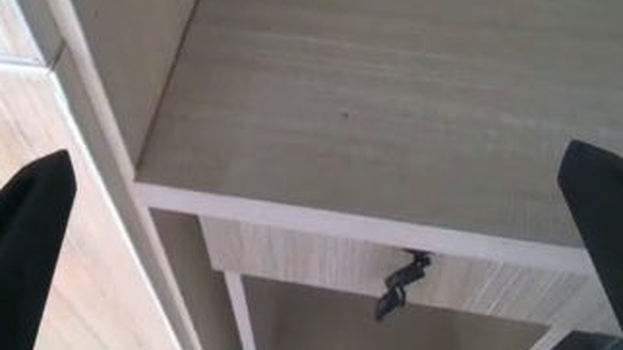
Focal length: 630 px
Input: How far from the camera would you say pixel <544, 149> is?
Output: 15.6 inches
Input: How far away from the viewer does pixel <339, 107> sit?
Output: 16.0 inches
Input: Please report the distance between the lens and pixel <111, 194>.
Output: 14.3 inches
Input: distance from camera to pixel <217, 202>?
Output: 14.8 inches
Input: Under 47 inches from the camera, pixel <55, 323>? Return a boolean.
Output: true
